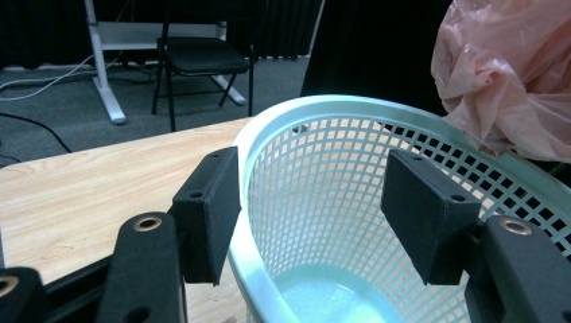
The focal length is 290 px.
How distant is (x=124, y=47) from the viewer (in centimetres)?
166.2

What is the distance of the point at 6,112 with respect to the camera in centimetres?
144.6

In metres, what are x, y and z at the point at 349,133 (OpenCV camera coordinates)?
(0.060, -0.026, 0.273)

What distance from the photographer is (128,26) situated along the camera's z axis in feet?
5.321

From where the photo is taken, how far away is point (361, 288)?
32.3cm

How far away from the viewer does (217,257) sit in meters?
0.078

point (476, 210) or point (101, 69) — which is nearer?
point (476, 210)

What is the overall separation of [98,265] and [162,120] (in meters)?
1.734

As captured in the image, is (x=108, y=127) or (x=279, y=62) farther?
(x=279, y=62)

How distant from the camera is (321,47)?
5.327 ft

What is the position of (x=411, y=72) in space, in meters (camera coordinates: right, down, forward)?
(0.583, -0.417, 1.349)

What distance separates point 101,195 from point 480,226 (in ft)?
1.619

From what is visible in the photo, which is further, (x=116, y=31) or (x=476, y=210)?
(x=116, y=31)

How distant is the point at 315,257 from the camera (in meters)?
0.323

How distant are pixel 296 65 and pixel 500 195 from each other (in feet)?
8.546

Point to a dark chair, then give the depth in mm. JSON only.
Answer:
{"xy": [202, 57], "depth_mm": 1340}

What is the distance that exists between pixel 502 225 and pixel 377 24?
5.086 feet

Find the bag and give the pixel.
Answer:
(512, 74)

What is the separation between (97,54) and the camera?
158.0cm
